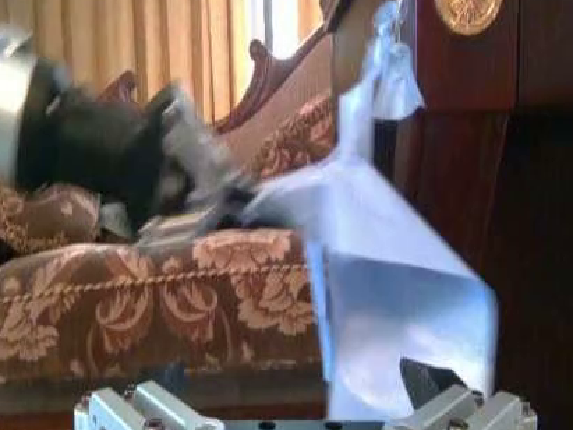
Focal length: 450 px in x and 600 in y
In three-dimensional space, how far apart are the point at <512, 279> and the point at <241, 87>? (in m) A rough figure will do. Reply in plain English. Roughly 2.27m in a straight line.
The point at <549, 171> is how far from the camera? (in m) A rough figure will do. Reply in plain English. I'd say 0.33m.
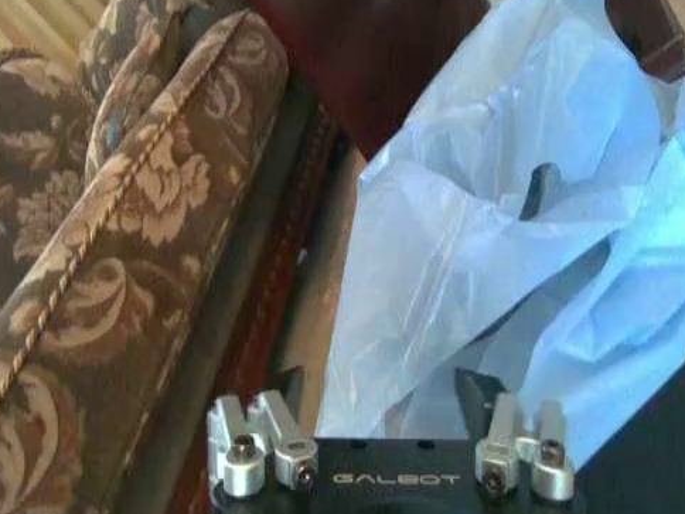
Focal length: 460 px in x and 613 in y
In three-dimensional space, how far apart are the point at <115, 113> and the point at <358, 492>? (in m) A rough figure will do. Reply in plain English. Roughly 1.13m in a straight line.
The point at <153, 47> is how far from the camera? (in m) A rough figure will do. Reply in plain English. I'd say 1.13m.
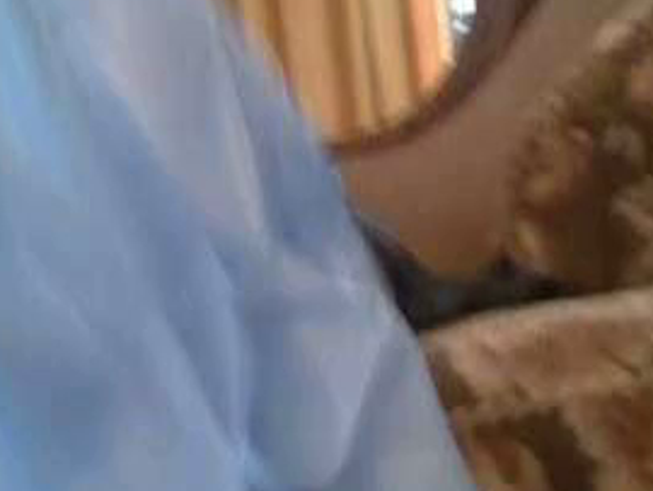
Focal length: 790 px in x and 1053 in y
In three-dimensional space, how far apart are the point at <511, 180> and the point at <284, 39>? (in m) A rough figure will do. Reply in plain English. Roughly 1.08m in a straight line.
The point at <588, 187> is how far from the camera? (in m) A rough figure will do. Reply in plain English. I'd say 1.34m.
